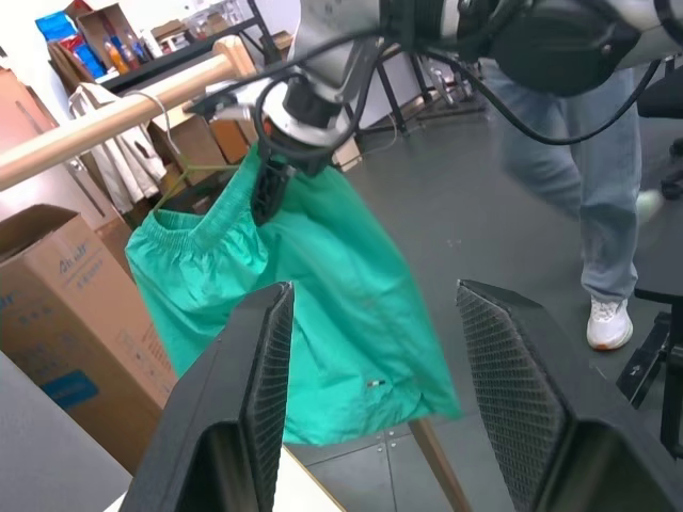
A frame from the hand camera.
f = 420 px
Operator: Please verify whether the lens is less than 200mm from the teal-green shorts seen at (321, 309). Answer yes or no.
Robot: no
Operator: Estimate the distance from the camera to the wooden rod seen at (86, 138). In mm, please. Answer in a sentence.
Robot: Measured from the camera, the wooden rod seen at (86, 138) is 470mm away.
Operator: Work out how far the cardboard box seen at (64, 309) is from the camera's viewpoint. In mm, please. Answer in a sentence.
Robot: From where the picture was taken, the cardboard box seen at (64, 309) is about 1011mm away.
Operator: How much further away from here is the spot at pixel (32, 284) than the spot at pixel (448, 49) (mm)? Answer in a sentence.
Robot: The spot at pixel (32, 284) is farther from the camera than the spot at pixel (448, 49) by 683mm.
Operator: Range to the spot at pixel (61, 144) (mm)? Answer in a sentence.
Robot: The spot at pixel (61, 144) lies at roughly 461mm from the camera.
